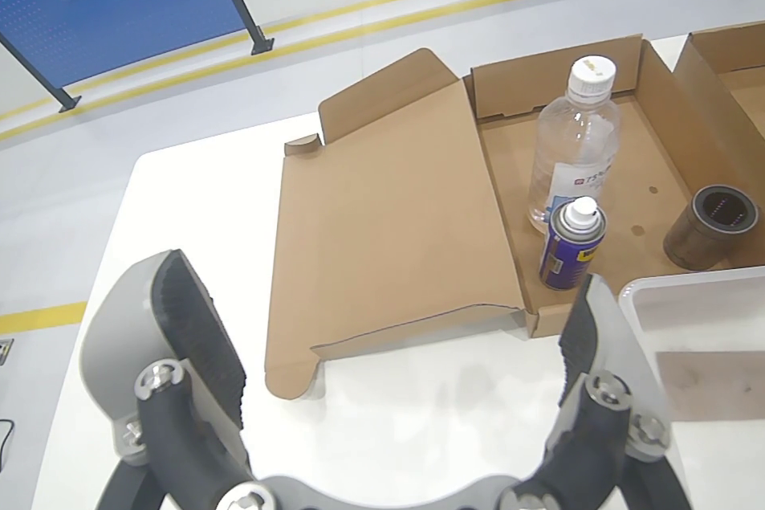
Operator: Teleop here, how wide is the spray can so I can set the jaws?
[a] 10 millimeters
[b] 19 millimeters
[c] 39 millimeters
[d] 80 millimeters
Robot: [c] 39 millimeters
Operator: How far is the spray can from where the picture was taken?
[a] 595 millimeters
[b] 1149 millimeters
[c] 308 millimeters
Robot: [c] 308 millimeters
